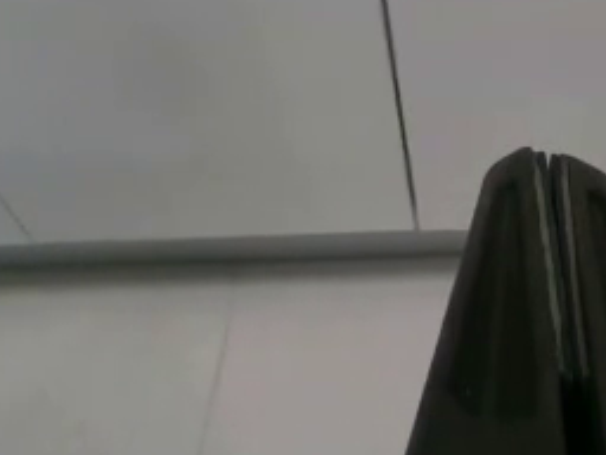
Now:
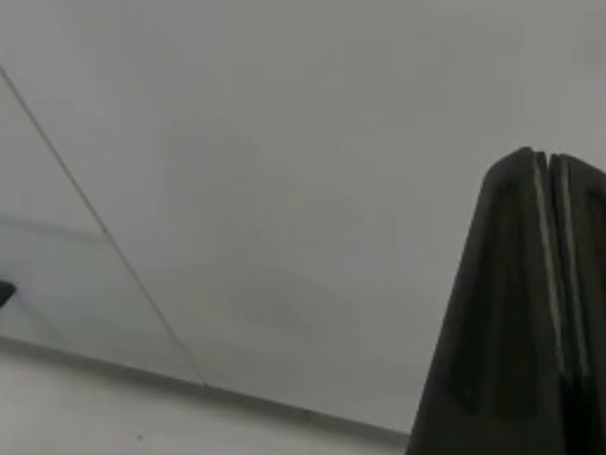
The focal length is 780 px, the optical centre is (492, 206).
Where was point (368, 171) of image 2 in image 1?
out of view
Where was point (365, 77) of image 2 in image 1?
out of view
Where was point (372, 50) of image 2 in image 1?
out of view
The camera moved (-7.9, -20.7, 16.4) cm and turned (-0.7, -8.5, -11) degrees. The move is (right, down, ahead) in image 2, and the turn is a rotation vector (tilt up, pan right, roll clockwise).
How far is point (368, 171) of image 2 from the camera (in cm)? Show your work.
In image 1: out of view, so can't triangulate
Estimated depth ≈ 41.7 cm
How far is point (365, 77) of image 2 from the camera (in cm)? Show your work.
In image 1: out of view, so can't triangulate
Estimated depth ≈ 36.3 cm
